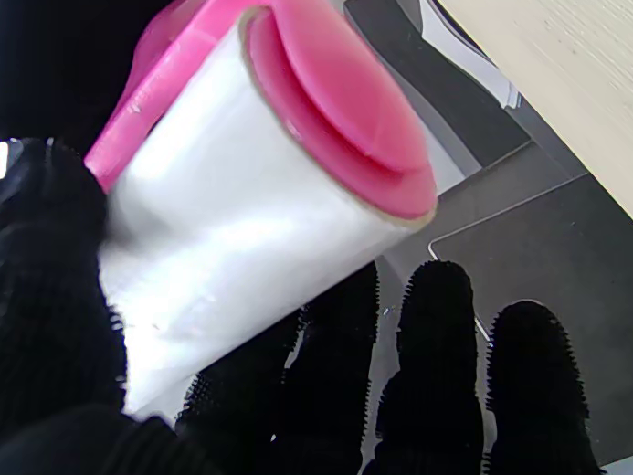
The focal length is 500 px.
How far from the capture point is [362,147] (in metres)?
0.07

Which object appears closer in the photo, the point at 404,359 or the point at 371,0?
the point at 404,359

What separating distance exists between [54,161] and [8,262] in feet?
0.09

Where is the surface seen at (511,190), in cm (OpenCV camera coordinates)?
(20.9, -5.1, 56.2)

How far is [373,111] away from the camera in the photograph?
7.8 cm

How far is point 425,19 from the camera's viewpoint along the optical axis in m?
0.69

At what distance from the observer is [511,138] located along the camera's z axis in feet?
1.95

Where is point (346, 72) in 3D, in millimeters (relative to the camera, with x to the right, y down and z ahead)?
(4, -26, 78)

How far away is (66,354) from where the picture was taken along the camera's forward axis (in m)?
0.06

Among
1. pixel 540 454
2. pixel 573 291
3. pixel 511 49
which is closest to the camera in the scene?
pixel 540 454

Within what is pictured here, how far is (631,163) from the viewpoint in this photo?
1.286 ft

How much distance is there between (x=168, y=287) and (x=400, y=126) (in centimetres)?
5.2

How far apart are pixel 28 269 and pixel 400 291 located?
492mm

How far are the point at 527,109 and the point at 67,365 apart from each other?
0.61 meters

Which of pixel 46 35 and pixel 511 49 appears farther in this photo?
pixel 511 49

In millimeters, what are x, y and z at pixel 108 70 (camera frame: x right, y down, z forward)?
(-59, -47, 136)

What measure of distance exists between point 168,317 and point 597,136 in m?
0.41

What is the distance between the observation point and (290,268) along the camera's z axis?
8.6 cm

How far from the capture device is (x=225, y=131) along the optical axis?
76 millimetres

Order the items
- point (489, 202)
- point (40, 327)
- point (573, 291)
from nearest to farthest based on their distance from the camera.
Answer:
1. point (40, 327)
2. point (573, 291)
3. point (489, 202)

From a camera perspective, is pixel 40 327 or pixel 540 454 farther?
pixel 540 454

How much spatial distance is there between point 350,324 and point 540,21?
365mm

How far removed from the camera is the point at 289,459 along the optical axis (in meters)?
0.11
